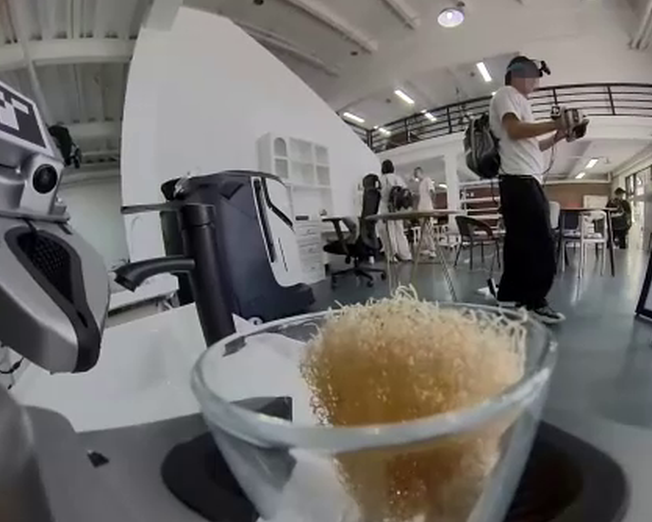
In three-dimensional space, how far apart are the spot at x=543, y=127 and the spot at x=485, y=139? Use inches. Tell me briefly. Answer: The real-world distance between the spot at x=543, y=127 and the spot at x=485, y=139 is approximately 14.3 inches.
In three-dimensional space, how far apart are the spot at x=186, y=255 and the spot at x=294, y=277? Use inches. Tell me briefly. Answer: The real-world distance between the spot at x=186, y=255 and the spot at x=294, y=277 is approximately 58.9 inches.
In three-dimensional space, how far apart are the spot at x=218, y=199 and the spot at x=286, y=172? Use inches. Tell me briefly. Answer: The real-world distance between the spot at x=218, y=199 and the spot at x=286, y=172 is approximately 69.3 inches.
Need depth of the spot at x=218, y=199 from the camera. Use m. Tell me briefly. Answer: Looking through the camera, the spot at x=218, y=199 is about 1.414 metres away.
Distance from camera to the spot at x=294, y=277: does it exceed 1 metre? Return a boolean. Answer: True
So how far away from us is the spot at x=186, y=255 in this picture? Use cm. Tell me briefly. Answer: Measured from the camera, the spot at x=186, y=255 is 27.0 centimetres away.
